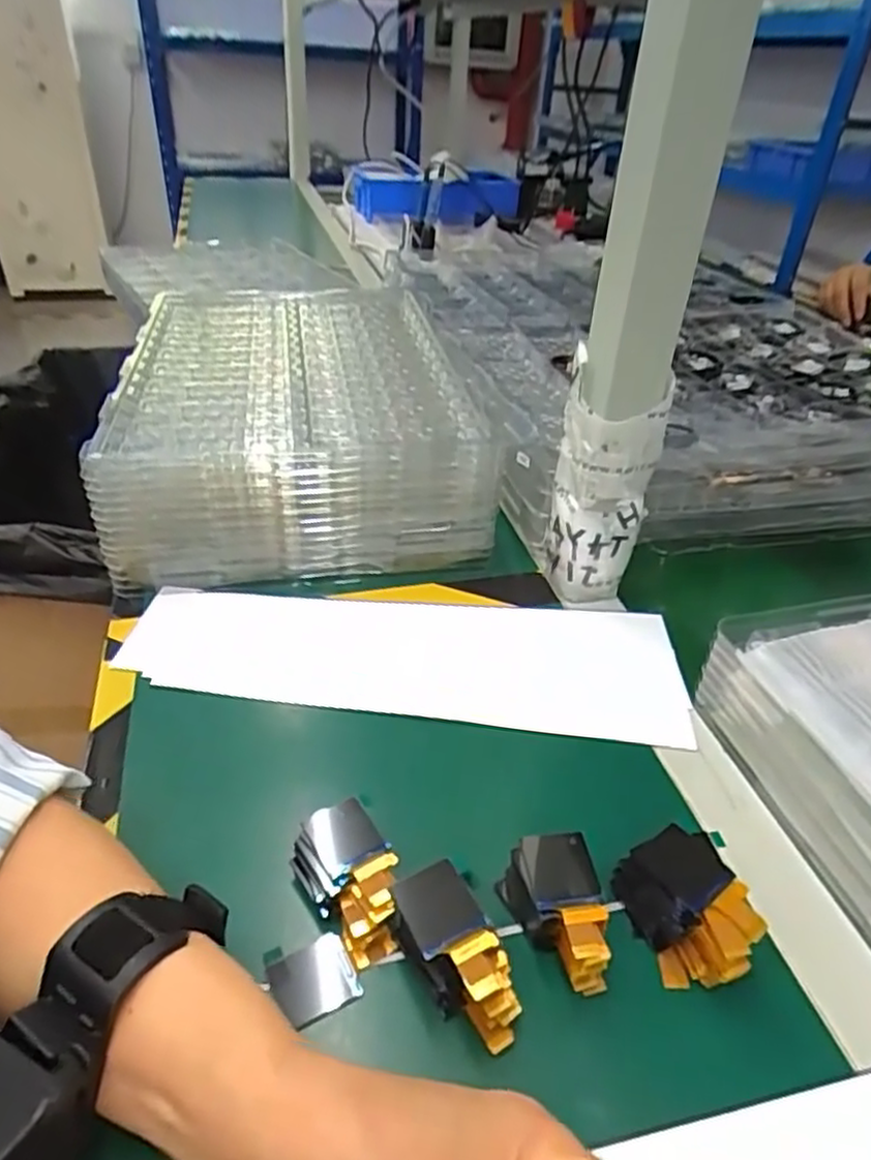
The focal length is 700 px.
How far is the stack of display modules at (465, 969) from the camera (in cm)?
28.0
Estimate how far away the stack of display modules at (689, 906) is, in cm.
29.9
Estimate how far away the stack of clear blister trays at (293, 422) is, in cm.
61.6
